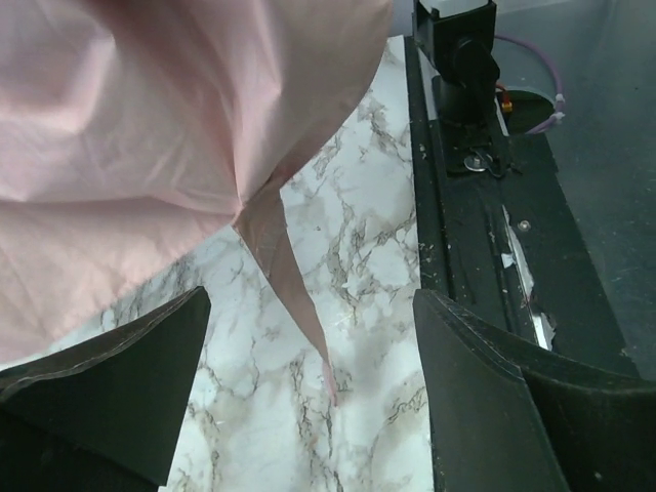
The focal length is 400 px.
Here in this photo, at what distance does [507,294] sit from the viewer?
1.169 feet

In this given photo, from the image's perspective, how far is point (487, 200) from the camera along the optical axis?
1.387 ft

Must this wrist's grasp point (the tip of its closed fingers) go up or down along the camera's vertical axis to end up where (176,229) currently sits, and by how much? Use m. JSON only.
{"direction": "up", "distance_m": 0.027}

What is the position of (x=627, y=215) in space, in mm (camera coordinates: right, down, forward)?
(280, -33, 374)

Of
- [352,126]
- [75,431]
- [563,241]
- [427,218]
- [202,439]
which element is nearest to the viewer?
[75,431]

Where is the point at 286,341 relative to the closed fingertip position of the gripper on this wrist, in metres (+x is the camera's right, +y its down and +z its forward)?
(-0.035, 0.066, 0.224)

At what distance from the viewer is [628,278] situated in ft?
1.11

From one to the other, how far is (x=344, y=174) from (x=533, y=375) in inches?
17.20

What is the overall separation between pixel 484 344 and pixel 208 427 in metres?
0.31

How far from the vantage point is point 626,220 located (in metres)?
0.37

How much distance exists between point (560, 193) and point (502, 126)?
4.86 inches

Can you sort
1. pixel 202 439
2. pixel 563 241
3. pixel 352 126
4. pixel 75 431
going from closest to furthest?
pixel 75 431, pixel 202 439, pixel 563 241, pixel 352 126

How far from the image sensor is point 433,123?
51.9 centimetres

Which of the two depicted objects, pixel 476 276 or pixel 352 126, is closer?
pixel 476 276

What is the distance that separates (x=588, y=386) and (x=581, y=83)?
56.6cm

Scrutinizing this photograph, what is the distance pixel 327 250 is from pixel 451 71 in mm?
226

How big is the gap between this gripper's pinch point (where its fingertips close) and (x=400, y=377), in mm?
212

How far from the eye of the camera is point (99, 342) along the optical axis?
0.09m

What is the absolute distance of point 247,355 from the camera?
373 mm

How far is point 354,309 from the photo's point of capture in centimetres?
38.0

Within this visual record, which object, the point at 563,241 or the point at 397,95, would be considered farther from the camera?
the point at 397,95

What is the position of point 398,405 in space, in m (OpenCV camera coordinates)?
(0.054, 0.123, 0.319)

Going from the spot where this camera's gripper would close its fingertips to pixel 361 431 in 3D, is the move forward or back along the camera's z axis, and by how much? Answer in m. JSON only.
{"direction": "forward", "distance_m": 0.164}

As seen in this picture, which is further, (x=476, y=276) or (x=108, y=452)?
(x=476, y=276)

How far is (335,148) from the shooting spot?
1.735 feet

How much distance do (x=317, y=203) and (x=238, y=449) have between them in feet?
0.89

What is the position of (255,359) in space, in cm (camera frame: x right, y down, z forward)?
(-6.9, 10.0, 36.9)
